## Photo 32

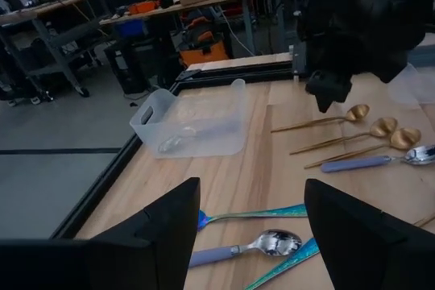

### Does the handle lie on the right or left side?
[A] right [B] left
A

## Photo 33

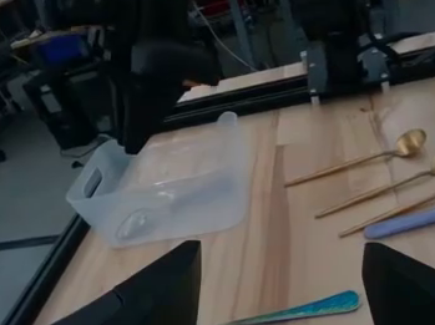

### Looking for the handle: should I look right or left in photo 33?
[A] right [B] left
A

